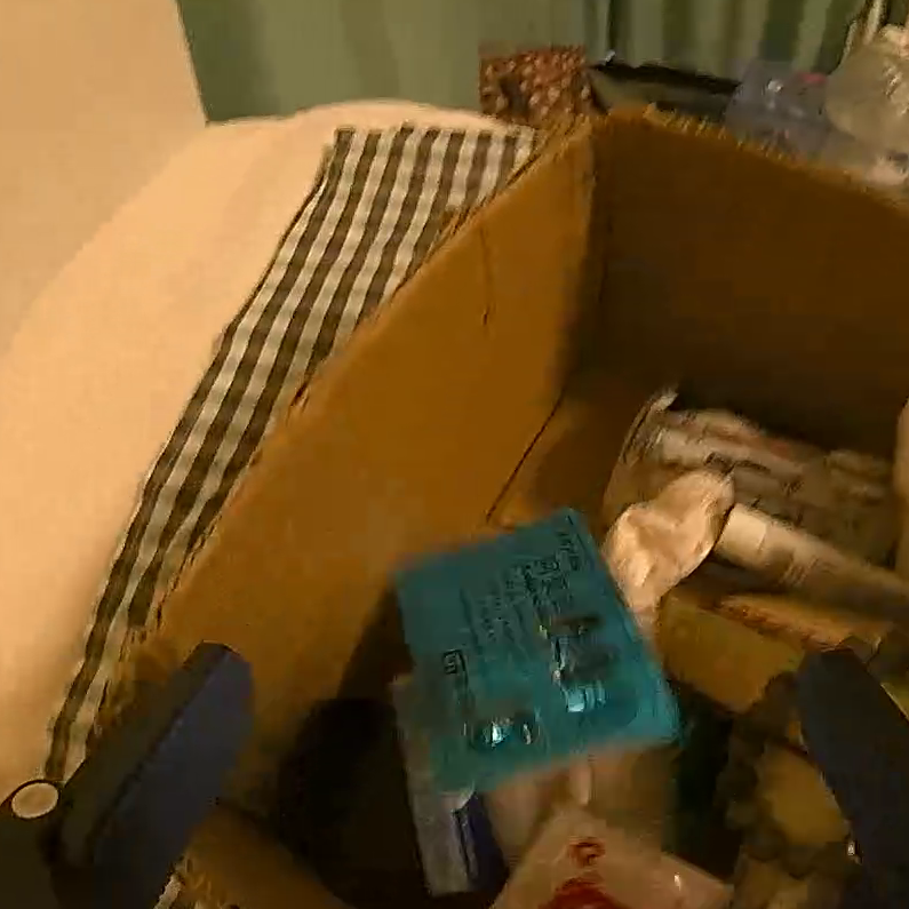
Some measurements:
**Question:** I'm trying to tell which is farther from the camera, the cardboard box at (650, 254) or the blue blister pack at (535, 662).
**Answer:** I'd go with the cardboard box.

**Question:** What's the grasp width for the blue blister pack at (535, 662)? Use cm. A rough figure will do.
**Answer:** My estimate is 7 cm.

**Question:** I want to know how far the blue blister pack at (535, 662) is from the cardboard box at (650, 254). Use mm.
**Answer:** Somewhere around 165 mm.

